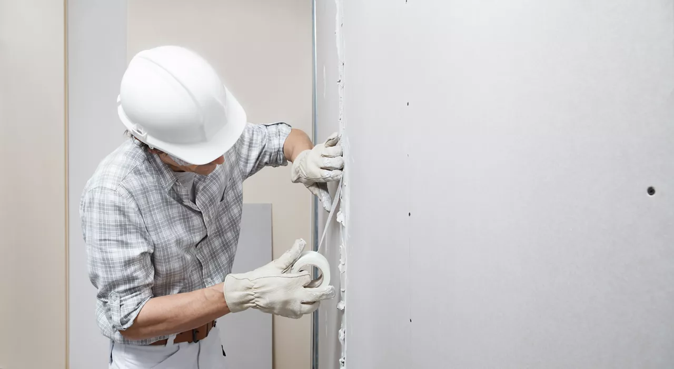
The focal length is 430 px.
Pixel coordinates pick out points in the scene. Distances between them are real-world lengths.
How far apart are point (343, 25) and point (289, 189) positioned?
156 cm

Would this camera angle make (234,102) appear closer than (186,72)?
No

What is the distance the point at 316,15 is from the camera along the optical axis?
2482mm

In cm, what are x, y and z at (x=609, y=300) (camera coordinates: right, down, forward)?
(25, 10, 39)

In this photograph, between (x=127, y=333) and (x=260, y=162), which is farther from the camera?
(x=260, y=162)

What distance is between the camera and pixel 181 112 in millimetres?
1163

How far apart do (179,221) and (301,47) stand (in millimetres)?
1658

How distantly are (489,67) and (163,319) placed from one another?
1168 mm

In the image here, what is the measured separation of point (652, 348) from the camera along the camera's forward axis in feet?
1.18

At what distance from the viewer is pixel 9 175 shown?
8.63 feet

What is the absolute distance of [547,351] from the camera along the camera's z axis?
0.45m

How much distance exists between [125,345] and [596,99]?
1574 mm

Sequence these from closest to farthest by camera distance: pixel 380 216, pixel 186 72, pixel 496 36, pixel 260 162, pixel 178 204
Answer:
1. pixel 496 36
2. pixel 380 216
3. pixel 186 72
4. pixel 178 204
5. pixel 260 162

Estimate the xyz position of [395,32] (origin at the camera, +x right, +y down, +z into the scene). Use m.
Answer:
(0.11, -0.30, 0.83)

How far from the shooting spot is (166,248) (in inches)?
53.8

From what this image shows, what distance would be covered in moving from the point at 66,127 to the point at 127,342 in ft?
6.15

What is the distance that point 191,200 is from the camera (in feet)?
4.83

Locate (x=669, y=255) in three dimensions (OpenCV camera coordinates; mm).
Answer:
(264, 56, 341)

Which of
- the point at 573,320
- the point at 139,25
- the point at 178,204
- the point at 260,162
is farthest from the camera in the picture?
the point at 139,25

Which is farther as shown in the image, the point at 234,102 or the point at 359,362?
the point at 234,102

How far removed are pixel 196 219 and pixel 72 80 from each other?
1946 mm

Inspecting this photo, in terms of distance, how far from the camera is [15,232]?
105 inches

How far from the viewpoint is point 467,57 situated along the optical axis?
0.56 meters
